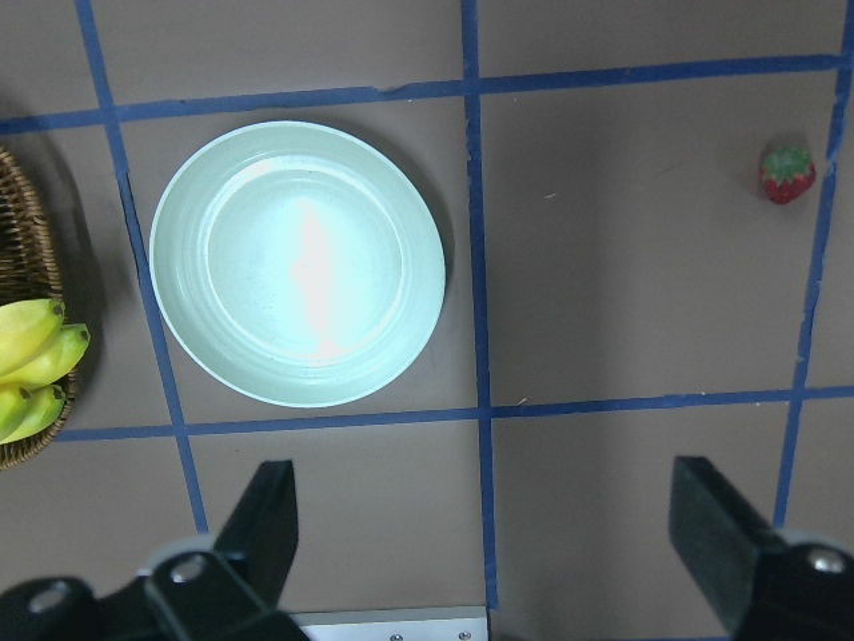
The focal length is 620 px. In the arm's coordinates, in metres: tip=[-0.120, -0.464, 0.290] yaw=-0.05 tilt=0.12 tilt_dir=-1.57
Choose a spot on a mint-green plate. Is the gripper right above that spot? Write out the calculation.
Mint-green plate: at (298, 261)
Spot straight below the gripper: (460, 239)
Error right in the image ≈ -0.113 m
Error up in the image ≈ -0.012 m
Image right, in the arm's axes = (cos(yaw), sin(yaw)) = (cos(-0.05), sin(-0.05)) = (0.999, -0.050)
Image up, in the arm's axes = (-sin(yaw), cos(yaw)) = (0.050, 0.999)
Move = error right · image right + error up · image up = -0.113 · (0.999, -0.050) + (-0.012) · (0.050, 0.999) = (-0.113, -0.006) m
Goal = tip + move = (-0.120, -0.464) + (-0.113, -0.006) = (-0.233, -0.470) m
Length of the move = √((-0.113)² + (-0.006)²) = 0.113 m
Lined up (within 0.02 m)? 0.113 ≥ 0.02, so no
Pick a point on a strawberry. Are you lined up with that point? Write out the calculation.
Strawberry: at (787, 174)
Spot straight below the gripper: (460, 239)
Error right in the image ≈ 0.206 m
Error up in the image ≈ 0.043 m
Image right, in the arm's axes = (cos(yaw), sin(yaw)) = (cos(-0.05), sin(-0.05)) = (0.999, -0.050)
Image up, in the arm's axes = (-sin(yaw), cos(yaw)) = (0.050, 0.999)
Move = error right · image right + error up · image up = 0.206 · (0.999, -0.050) + 0.043 · (0.050, 0.999) = (0.208, 0.033) m
Goal = tip + move = (-0.120, -0.464) + (0.208, 0.033) = (0.088, -0.431) m
Length of the move = √(0.208² + 0.033²) = 0.211 m
Lined up (within 0.02 m)? 0.211 ≥ 0.02, so no
